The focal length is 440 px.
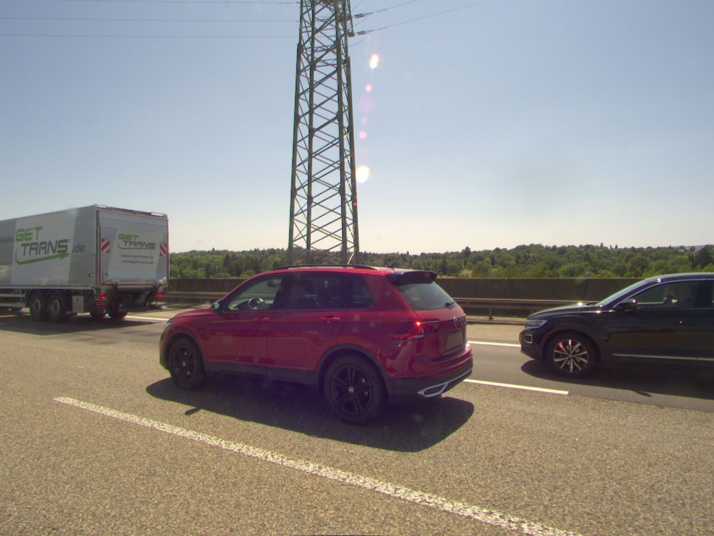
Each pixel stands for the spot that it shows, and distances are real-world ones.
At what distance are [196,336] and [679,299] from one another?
7.28 m

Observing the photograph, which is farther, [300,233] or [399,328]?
[300,233]

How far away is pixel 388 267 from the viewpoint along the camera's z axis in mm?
5349

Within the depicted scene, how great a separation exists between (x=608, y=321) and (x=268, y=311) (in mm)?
4852

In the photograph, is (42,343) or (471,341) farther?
(42,343)

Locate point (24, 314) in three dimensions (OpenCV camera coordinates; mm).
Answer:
(-13685, 1814, 17532)

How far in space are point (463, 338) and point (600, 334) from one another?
111 inches

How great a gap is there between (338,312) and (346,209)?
41635 mm

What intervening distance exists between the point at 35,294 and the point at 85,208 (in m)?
4.36

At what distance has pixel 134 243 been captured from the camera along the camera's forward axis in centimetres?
1412

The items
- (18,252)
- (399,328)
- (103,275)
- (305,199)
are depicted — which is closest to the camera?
(399,328)

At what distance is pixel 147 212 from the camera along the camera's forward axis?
14797 mm

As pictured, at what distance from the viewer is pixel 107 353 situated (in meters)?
8.63

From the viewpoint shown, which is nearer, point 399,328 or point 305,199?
point 399,328

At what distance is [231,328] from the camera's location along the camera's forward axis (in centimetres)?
534

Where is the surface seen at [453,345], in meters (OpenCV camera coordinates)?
(1.00, 0.78, 4.60)

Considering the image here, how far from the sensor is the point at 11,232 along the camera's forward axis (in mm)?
16127

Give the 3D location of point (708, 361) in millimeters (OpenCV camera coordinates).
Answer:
(4552, 1165, 5818)

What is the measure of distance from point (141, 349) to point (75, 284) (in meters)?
6.47

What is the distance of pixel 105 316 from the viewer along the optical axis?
657 inches

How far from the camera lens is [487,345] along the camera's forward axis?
1010cm

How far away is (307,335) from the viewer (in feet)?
15.6

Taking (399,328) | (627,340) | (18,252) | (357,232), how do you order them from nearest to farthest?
(399,328) → (627,340) → (18,252) → (357,232)
